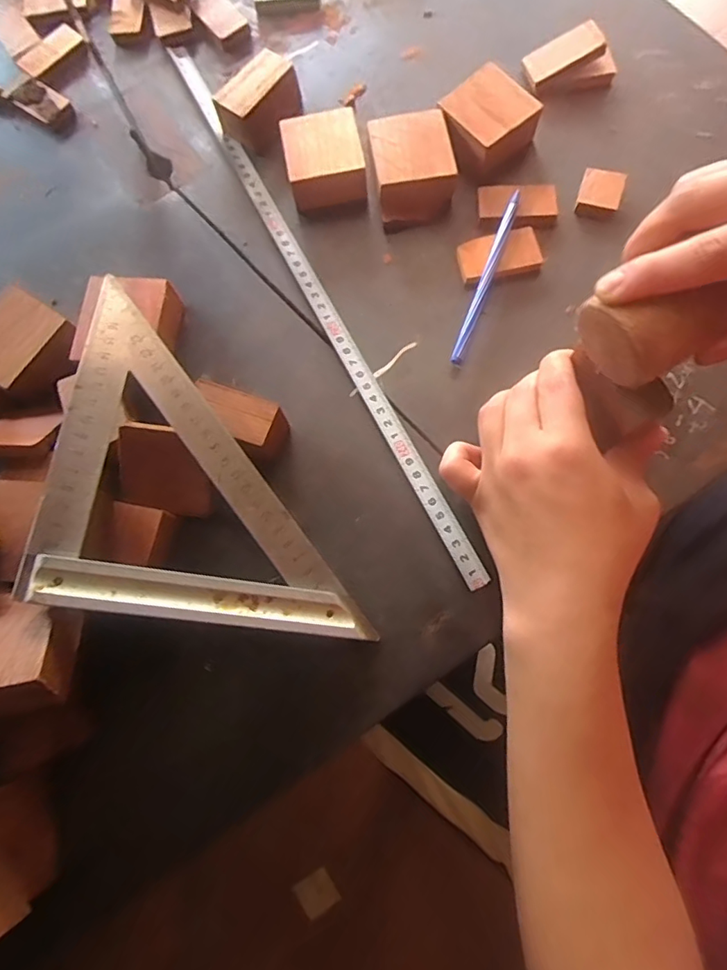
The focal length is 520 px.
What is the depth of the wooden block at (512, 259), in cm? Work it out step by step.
Edges: (457, 265), (540, 247)
Actual size ≈ 5.9 cm
Size in pixels = √((540 - 457)² + (265 - 247)²) = 85 px
Depth = focal length × actual size / size in pixels = 520 × 5.9 / 85 = 36.1 cm
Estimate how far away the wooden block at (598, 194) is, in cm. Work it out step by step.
Edges: (577, 191), (624, 191)
Actual size ≈ 3.4 cm
Size in pixels = 624 - 577 = 47 px
Depth = focal length × actual size / size in pixels = 520 × 3.4 / 47 = 37.6 cm
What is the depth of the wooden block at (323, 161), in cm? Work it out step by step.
Edges: (313, 113), (335, 210)
Actual size ≈ 7.4 cm
Size in pixels = √((335 - 313)² + (210 - 113)²) = 99 px
Depth = focal length × actual size / size in pixels = 520 × 7.4 / 99 = 38.9 cm
